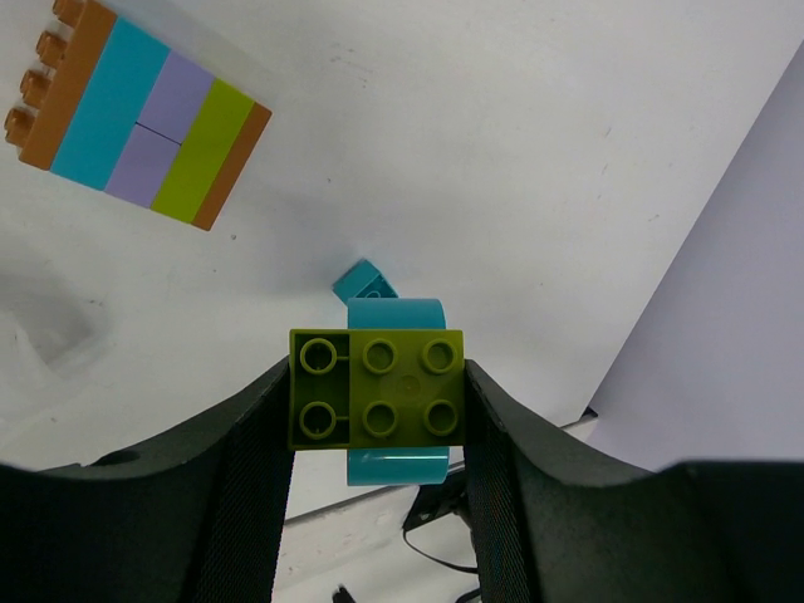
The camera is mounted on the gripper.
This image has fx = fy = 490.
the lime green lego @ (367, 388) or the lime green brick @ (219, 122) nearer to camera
The lime green lego
